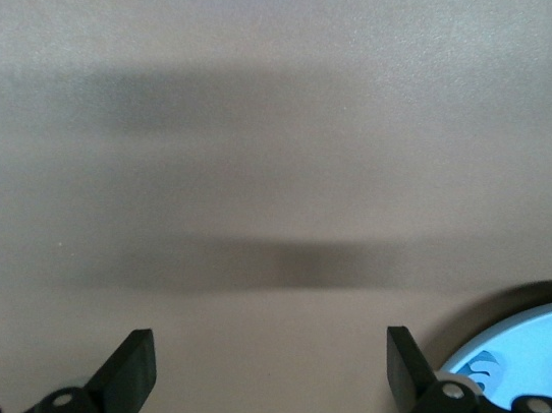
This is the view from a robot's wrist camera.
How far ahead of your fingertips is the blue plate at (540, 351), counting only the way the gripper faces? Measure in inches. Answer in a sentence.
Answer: Ignoring sideways offset, the blue plate at (540, 351) is ahead of the fingertips along the gripper's axis by 2.2 in.
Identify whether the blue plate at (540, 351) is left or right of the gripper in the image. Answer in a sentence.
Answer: Measured against the claw, the blue plate at (540, 351) lies right.
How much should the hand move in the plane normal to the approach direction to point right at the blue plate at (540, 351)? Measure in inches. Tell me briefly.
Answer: You'd move 6.0 in right and 1.6 in down.
